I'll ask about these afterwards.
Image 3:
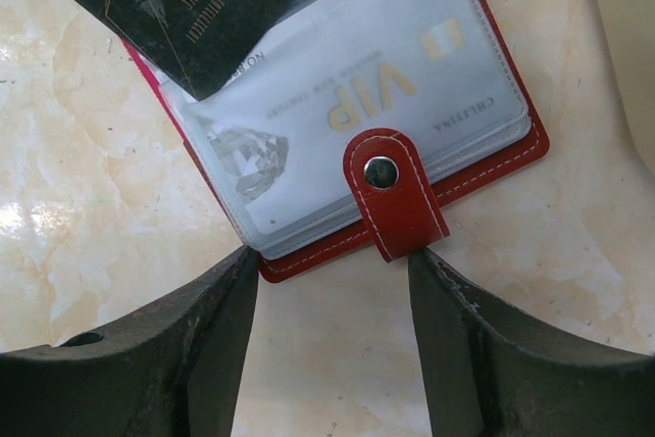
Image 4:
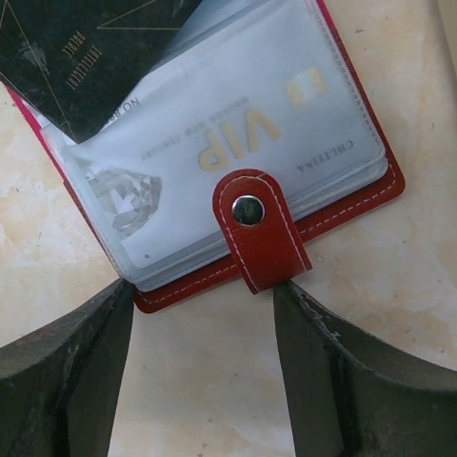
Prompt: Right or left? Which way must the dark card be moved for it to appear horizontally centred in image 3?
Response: Right.

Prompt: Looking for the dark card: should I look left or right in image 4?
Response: Left.

